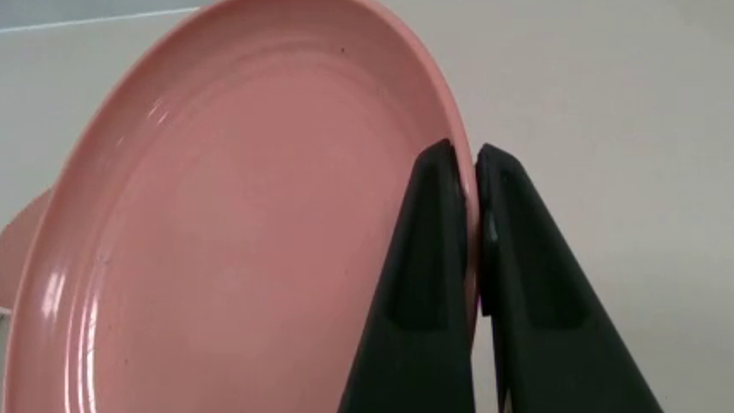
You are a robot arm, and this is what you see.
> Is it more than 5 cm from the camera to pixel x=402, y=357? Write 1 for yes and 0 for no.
1
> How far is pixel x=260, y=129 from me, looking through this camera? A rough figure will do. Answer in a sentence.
The distance from the camera to pixel x=260, y=129 is 17 cm.
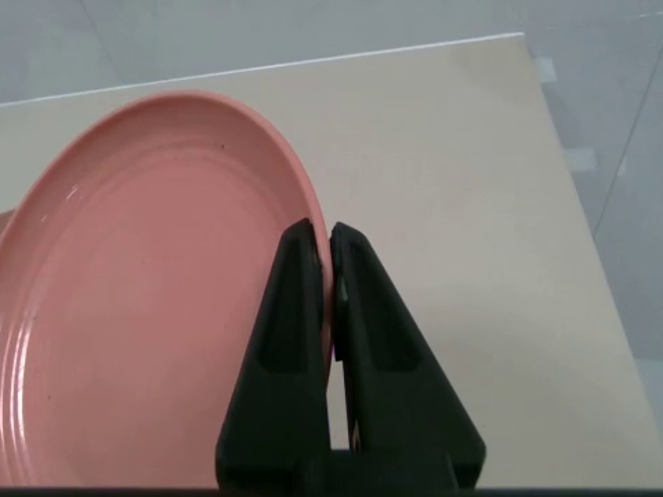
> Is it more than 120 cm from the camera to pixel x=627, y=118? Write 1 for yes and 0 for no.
0
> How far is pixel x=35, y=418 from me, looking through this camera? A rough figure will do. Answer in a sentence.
The distance from the camera to pixel x=35, y=418 is 16 cm.
